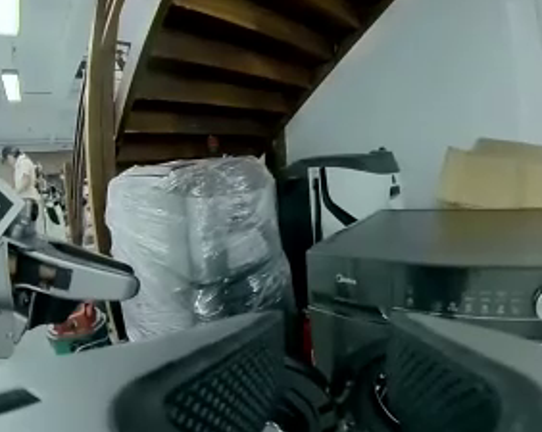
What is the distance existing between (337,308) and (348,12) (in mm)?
1684

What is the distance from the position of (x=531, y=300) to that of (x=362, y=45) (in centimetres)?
177.2

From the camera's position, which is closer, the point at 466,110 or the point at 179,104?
the point at 466,110

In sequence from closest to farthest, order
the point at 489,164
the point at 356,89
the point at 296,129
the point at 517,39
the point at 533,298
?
1. the point at 533,298
2. the point at 489,164
3. the point at 517,39
4. the point at 356,89
5. the point at 296,129

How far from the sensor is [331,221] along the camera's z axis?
1.453 meters

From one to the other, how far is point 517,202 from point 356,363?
0.750 meters

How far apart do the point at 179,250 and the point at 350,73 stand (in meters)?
1.496

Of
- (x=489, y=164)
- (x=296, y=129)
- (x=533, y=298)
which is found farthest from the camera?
(x=296, y=129)

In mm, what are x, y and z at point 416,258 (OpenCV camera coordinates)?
(262, 85, 493)

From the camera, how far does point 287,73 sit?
1.748 meters

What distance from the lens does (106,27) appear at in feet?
4.391

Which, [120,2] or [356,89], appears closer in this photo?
[120,2]

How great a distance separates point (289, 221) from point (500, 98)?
137.8 cm

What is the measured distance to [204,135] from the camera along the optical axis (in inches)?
78.06

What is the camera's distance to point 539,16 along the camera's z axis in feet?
6.134

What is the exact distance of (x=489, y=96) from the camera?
1.207 metres

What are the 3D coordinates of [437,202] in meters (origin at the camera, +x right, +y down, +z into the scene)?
(0.603, -0.035, 0.952)

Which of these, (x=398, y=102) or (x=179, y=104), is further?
(x=179, y=104)

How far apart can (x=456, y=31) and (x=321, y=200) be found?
4.126ft

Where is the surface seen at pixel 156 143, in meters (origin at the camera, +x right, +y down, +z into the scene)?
(-0.761, -0.457, 1.868)

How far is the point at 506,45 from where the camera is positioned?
1.073m

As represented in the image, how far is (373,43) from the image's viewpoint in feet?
5.073

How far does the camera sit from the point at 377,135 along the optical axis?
167.0cm
